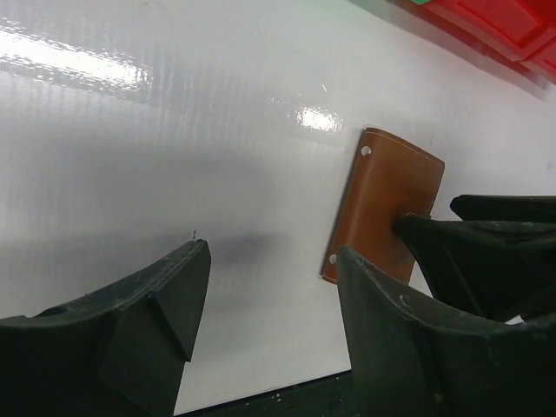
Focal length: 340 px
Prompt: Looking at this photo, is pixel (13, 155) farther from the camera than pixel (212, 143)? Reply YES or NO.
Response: NO

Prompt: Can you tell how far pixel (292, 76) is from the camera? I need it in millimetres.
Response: 190

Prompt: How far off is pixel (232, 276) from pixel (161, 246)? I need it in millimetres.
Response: 46

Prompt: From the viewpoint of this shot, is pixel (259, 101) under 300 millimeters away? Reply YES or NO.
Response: YES

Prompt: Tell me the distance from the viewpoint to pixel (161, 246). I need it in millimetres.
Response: 174

